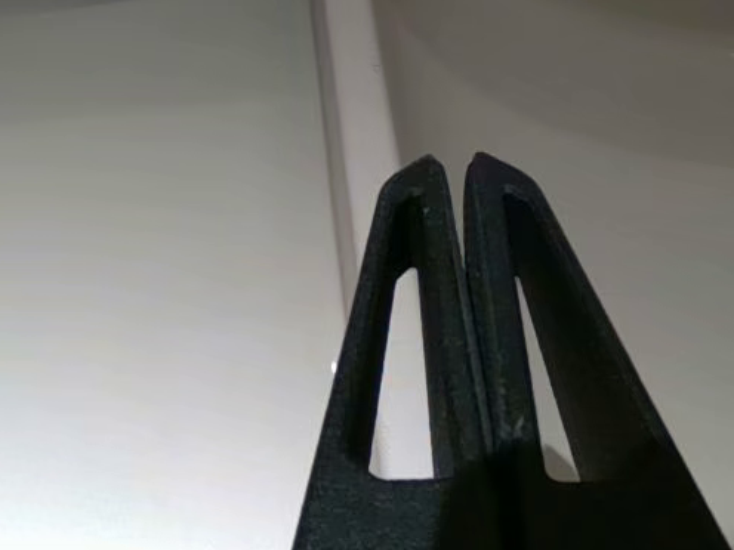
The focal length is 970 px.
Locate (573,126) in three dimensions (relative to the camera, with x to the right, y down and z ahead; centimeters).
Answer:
(9.1, -6.6, 42.3)

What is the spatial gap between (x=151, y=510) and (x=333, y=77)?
5.72 inches

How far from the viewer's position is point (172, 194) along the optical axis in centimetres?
36.5

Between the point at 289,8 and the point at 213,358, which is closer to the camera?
the point at 213,358

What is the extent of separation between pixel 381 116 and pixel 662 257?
0.501ft

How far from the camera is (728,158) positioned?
42.2 centimetres

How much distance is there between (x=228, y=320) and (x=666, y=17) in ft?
0.884

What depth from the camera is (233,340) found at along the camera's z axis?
325 mm

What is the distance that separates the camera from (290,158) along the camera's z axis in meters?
0.371

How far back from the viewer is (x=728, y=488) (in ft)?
1.069

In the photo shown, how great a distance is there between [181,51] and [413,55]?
0.354 feet

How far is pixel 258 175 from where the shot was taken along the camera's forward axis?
367 millimetres

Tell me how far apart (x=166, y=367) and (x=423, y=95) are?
5.45 inches

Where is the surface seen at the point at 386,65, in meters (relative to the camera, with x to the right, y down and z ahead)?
(0.007, -0.069, 0.314)

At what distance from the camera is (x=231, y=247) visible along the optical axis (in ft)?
1.141

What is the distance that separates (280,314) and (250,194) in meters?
0.056

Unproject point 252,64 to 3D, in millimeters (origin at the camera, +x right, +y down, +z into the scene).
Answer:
(-48, -89, 403)

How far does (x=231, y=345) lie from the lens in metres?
0.324

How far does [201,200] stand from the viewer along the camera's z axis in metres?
0.362
